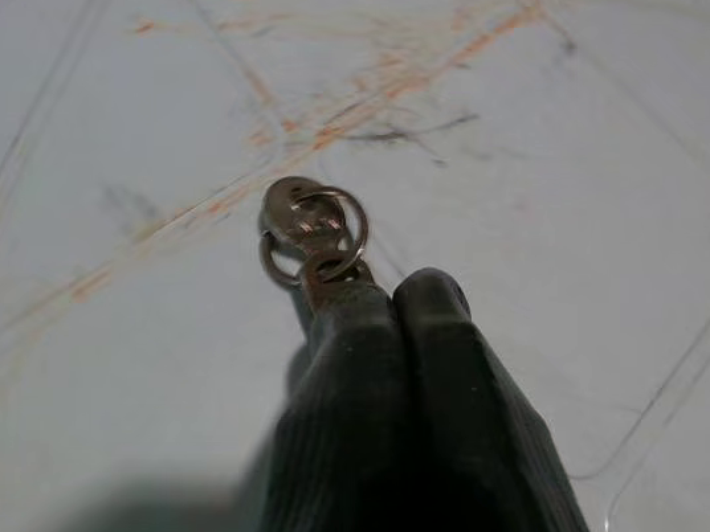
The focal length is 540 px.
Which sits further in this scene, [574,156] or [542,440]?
[574,156]

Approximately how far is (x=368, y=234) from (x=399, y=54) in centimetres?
6.4

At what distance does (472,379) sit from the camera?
0.219ft

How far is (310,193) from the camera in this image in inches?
5.04

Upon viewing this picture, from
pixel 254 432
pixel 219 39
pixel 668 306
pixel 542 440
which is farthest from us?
pixel 219 39

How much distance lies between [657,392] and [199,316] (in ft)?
0.334

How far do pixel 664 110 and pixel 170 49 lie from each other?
14.6cm

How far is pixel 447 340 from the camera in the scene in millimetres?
74

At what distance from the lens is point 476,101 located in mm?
152

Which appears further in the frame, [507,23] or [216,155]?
[507,23]

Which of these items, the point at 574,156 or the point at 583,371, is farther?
the point at 574,156

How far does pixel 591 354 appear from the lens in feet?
0.389

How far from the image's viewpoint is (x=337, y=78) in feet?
0.495

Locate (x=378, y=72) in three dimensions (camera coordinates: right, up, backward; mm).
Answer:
(7, 56, -154)

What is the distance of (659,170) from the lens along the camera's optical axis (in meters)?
0.147

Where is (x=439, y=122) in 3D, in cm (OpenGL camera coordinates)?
(2.3, 4.0, -14.7)

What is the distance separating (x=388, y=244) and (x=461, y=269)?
0.018 meters

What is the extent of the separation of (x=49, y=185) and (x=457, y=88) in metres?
0.110

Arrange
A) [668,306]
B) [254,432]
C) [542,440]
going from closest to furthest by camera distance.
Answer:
[542,440] → [254,432] → [668,306]

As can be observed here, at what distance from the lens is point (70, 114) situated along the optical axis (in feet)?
0.443

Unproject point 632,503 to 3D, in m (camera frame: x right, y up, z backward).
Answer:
(0.056, -0.048, -0.104)

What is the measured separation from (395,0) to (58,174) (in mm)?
112

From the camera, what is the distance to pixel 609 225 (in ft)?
0.447
